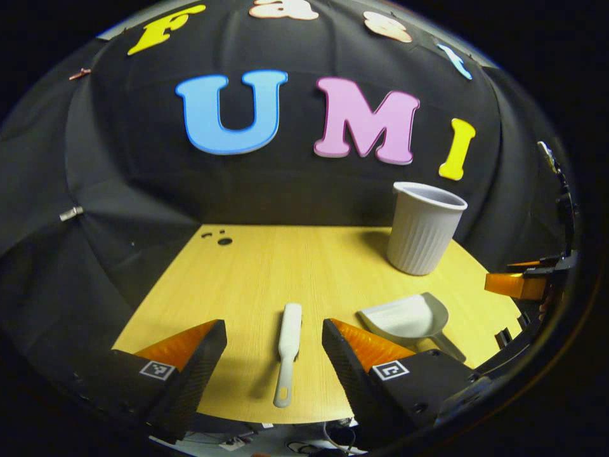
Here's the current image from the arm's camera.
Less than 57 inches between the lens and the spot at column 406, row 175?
Yep

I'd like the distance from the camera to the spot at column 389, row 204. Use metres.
0.693 metres

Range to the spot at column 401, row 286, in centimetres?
46.2 centimetres

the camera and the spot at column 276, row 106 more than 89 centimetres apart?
Nope

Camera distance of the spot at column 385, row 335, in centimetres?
29.2 centimetres

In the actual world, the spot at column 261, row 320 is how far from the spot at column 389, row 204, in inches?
23.7 inches

